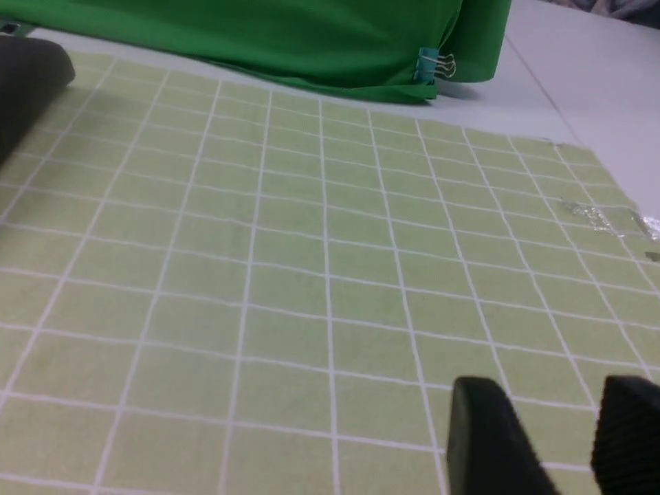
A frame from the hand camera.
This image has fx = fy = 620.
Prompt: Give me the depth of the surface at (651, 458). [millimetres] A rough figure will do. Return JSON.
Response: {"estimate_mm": 91}

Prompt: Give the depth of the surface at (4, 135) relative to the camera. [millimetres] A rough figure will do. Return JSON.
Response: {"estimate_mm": 397}

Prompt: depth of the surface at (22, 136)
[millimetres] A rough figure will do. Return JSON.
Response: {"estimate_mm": 427}

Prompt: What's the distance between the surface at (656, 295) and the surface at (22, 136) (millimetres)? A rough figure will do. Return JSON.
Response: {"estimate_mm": 466}

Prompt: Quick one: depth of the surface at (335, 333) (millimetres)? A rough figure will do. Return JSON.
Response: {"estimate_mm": 350}

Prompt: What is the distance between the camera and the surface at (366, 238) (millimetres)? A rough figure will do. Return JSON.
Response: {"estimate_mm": 433}

